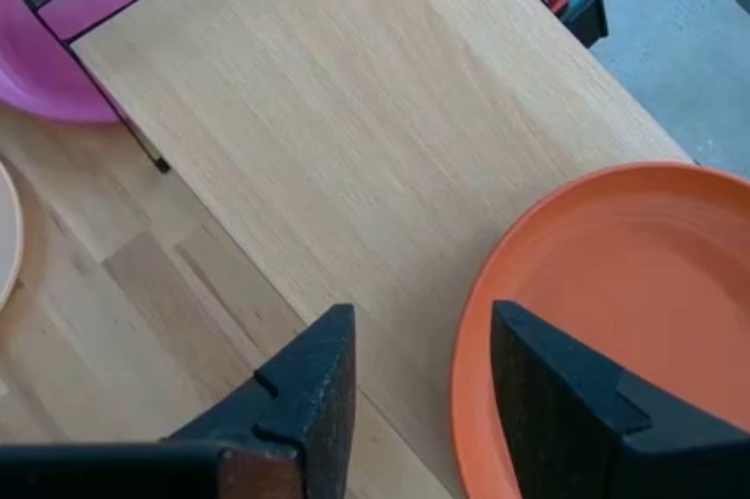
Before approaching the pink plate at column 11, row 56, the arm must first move 26.1 centimetres to the left and 3.3 centimetres up.
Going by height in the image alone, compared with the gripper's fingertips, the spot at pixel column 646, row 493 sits lower.
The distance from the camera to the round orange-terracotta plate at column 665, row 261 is 24.8 centimetres.
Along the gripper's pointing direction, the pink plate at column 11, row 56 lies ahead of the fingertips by 30.8 centimetres.
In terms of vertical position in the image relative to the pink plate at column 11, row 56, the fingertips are further down.
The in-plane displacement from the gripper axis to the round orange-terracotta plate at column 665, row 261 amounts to 11.8 centimetres to the right and 4.4 centimetres down.
